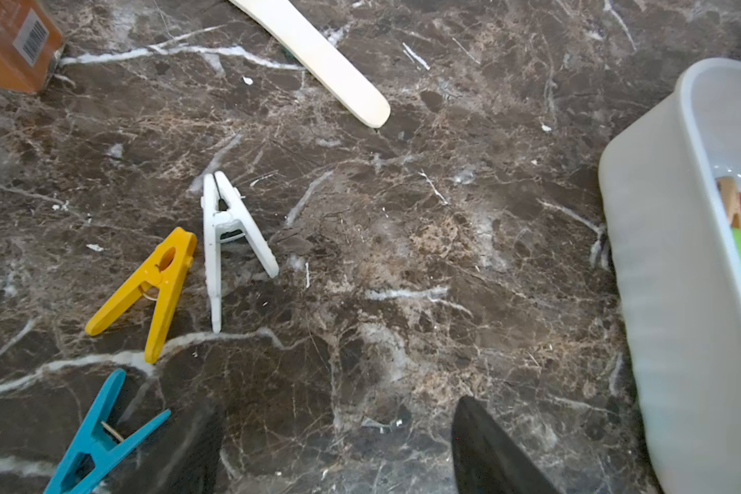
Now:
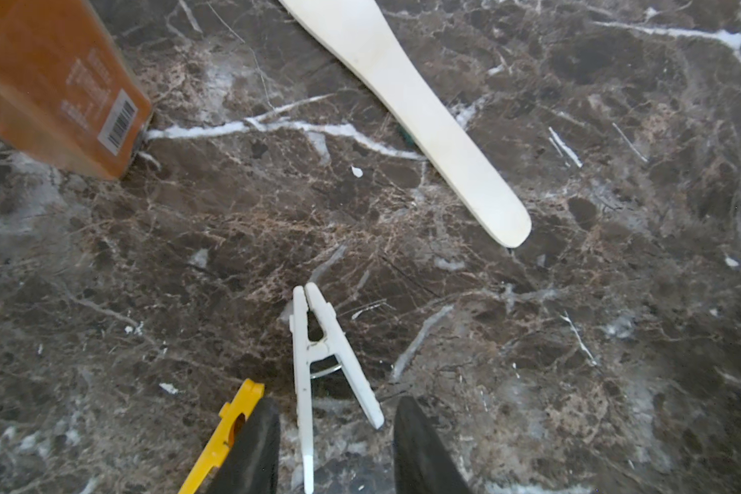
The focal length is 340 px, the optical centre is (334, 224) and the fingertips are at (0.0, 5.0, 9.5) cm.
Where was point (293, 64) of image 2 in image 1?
[188, 4]
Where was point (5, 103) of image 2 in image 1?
out of view
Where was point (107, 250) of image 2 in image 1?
[31, 149]
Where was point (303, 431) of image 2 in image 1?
[209, 277]
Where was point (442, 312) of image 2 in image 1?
[324, 176]
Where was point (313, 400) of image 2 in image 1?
[221, 247]
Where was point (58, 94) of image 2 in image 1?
out of view
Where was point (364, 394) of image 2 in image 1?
[261, 248]
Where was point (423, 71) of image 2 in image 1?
[298, 6]
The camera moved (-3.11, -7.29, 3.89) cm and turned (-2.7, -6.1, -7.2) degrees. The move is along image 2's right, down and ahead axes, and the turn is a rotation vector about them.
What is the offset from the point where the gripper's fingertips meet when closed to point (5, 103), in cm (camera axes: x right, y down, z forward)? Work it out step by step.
In image 1: out of view, so can't triangulate
Depth ≈ 9.7 cm
Right of the camera ≈ -9.4 cm
Down from the camera ≈ -3.2 cm
Offset = (right, down, depth) - fingertips = (-9.4, -3.2, 9.7) - (0.0, 5.0, 9.5) = (-9.4, -8.2, 0.2) cm
Would the fingertips close on that exact spot? no
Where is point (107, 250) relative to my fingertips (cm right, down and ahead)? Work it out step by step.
In image 1: (31, 149)
Lens distortion: small
Without the rotation = (31, 149) rotated by (2.7, 6.1, 7.2) degrees = (99, 106)
Disparity in y = 106 - 250 = -144 px
Pixels from centre = 106 - 224 = -118 px
Depth = (focal length * move down - pixels from centre * move ahead) / disparity = (340 * (-7.29) - (-118) * 3.89) / (-144) = (-2478.6 - (-459.02)) / (-144) = -2019.58 / (-144) = 14.0 cm
Right of the camera = (x - centre x) * depth / focal length = (107 - 334) * 14.0 / 340 = -9.3 cm
Down from the camera = (y - centre y) * depth / focal length = (250 - 224) * 14.0 / 340 = 1.1 cm
Offset = (right, down, depth) - fingertips = (-9.3, 1.1, 14.0) - (0.0, 5.0, 9.5) = (-9.3, -3.9, 4.5) cm
Would the fingertips close on that exact spot? no
